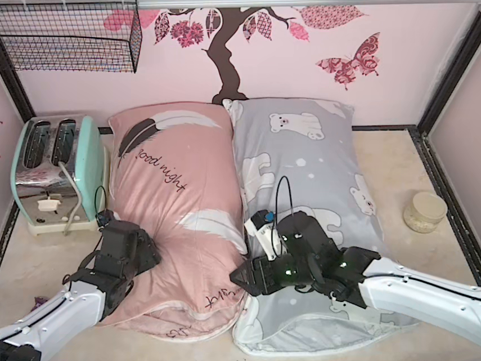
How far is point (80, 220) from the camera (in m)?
0.970
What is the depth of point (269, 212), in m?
0.767
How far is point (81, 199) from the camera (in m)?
0.918
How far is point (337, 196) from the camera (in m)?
0.891
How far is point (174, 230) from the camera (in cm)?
87.0
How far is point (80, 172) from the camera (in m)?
0.913
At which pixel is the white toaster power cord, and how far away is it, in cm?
(75, 212), 94.0 cm
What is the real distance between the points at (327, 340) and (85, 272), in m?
0.516
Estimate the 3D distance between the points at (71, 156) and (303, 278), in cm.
57.2
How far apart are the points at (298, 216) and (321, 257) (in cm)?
7.5
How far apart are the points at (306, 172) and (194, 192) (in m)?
0.257
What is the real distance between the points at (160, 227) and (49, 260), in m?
0.305
